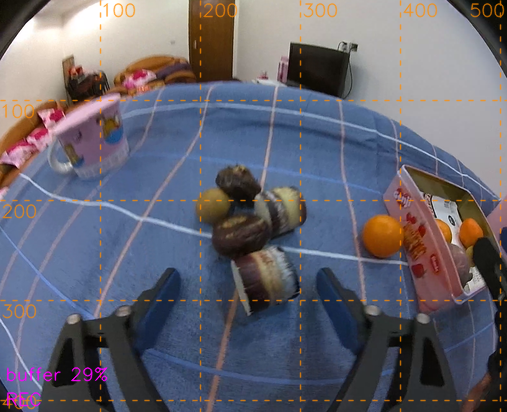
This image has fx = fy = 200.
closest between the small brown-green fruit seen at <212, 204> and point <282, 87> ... small brown-green fruit seen at <212, 204>
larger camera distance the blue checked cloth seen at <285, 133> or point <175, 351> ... blue checked cloth seen at <285, 133>
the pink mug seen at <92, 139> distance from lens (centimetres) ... 15.8
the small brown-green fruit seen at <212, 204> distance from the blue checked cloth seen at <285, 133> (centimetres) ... 14.2
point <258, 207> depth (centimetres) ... 13.9
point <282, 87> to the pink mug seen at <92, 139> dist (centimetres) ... 25.1
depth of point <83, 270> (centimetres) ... 10.5
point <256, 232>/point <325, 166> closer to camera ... point <256, 232>
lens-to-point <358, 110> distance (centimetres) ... 22.6
